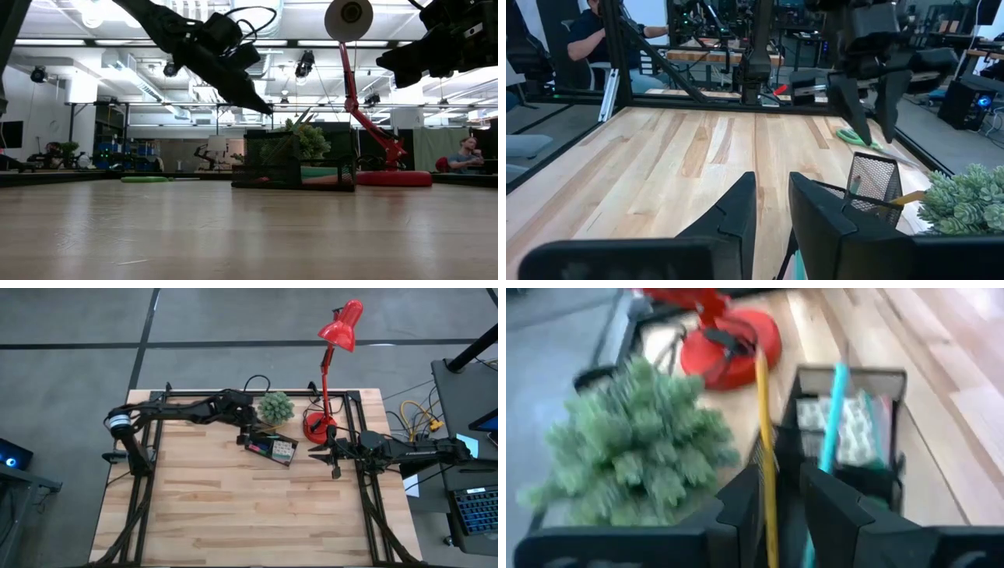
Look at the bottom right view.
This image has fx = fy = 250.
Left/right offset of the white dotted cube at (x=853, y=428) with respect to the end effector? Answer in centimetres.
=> right 8.0 centimeters
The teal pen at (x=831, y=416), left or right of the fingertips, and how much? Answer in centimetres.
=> right 3.3 centimeters
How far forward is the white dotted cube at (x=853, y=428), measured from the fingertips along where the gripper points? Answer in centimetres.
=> about 12.7 centimeters
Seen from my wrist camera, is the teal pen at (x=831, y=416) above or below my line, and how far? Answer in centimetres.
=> up 1.3 centimeters
